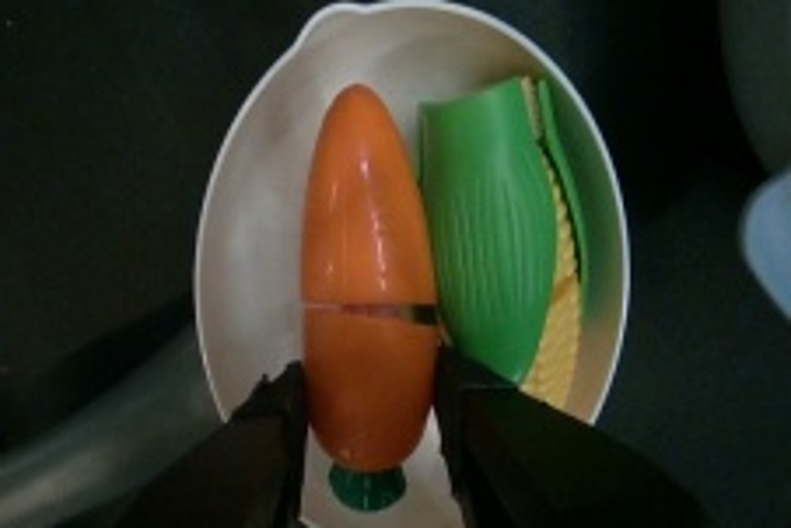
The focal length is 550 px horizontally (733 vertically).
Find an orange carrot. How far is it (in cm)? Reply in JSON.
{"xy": [369, 277], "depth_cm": 12.3}
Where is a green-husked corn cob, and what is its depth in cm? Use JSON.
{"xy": [519, 204], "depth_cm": 13.6}
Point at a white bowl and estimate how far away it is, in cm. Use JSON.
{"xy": [260, 117], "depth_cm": 14.9}
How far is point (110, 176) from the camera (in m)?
0.181
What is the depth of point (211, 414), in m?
0.185
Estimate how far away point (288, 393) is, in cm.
12.3
